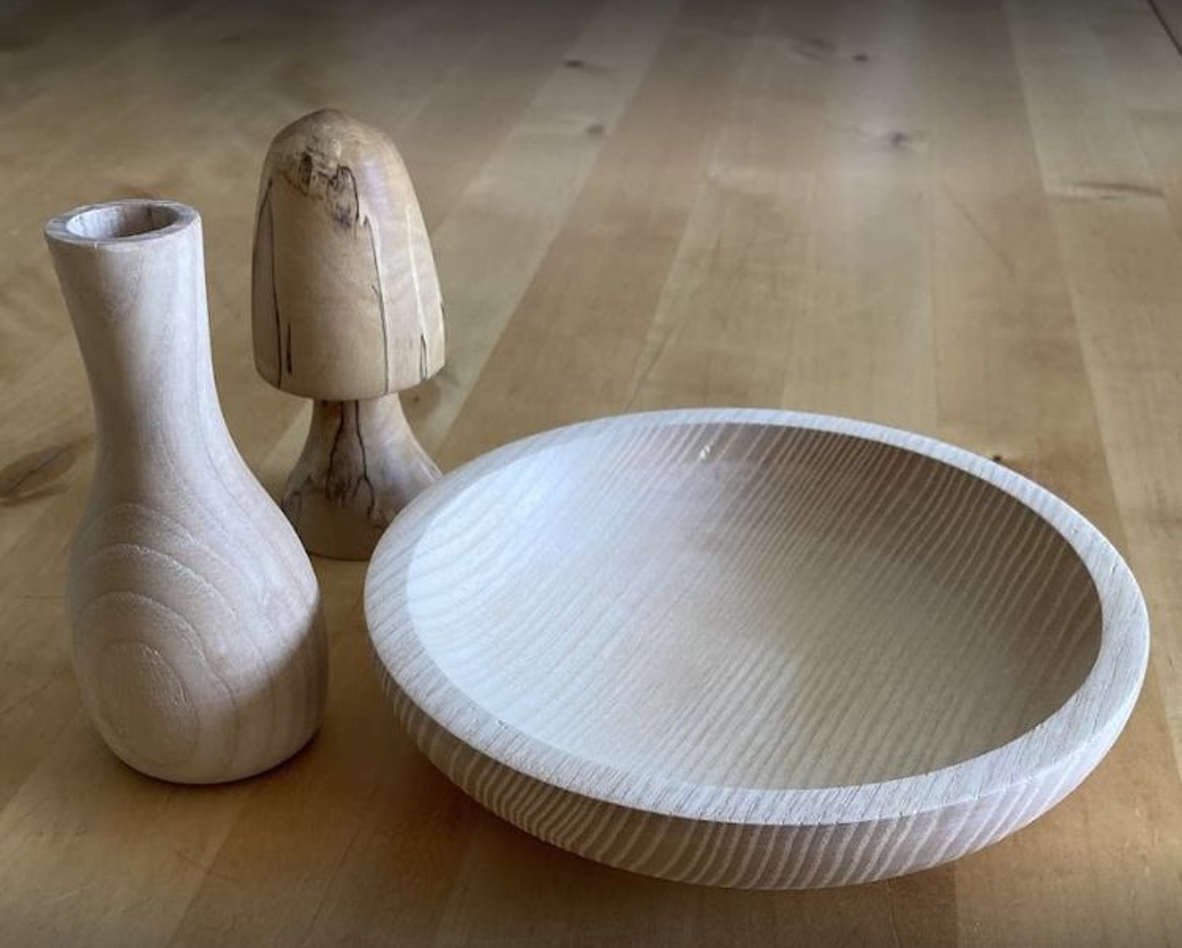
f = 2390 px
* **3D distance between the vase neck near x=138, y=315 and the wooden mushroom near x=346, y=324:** 14 cm.
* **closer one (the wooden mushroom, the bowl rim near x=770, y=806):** The bowl rim.
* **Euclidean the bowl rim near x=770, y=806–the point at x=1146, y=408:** 37 cm.
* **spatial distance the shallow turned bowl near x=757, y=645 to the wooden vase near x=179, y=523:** 17 cm.
